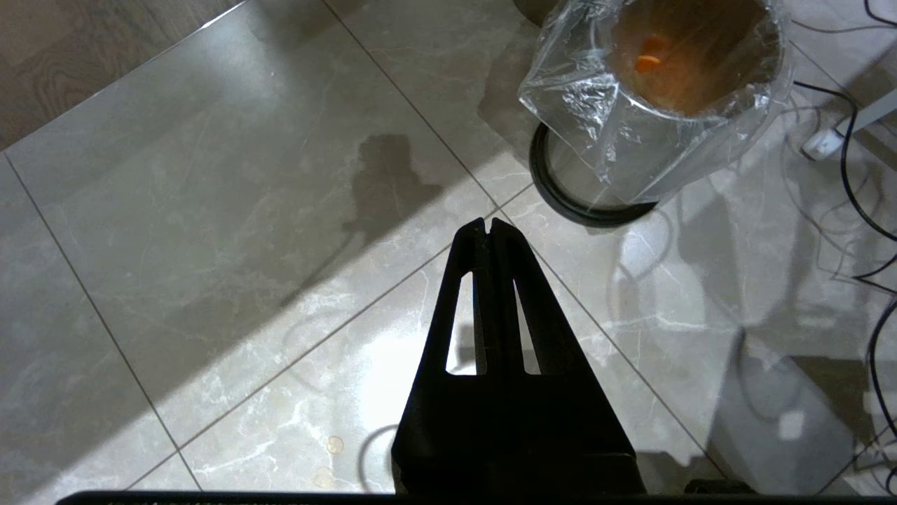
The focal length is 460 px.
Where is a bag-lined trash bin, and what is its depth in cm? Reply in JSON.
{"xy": [655, 85], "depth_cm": 66.9}
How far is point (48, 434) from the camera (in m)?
0.71
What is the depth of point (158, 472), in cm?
68.9
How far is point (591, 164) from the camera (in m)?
0.51
